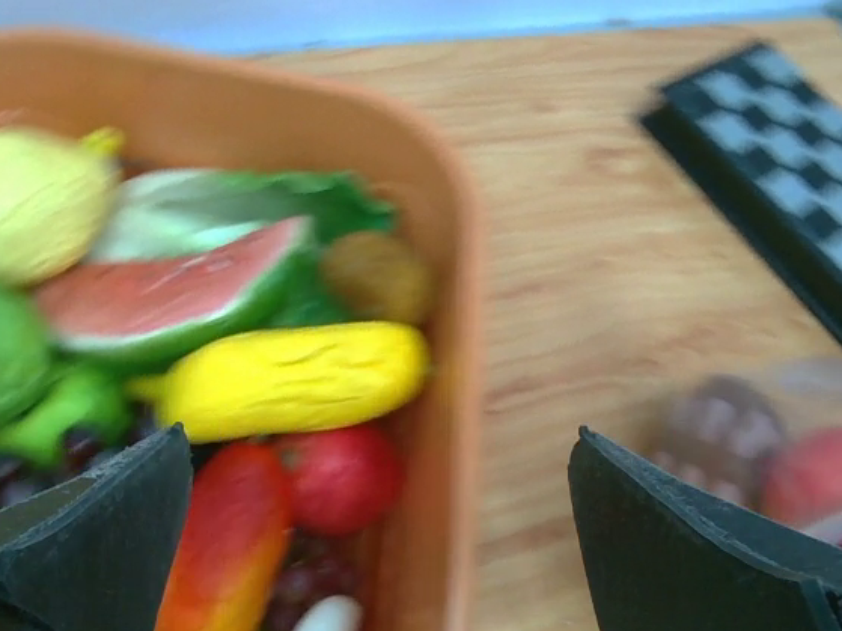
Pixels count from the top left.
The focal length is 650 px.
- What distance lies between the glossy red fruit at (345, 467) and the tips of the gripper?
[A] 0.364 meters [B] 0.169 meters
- [B]
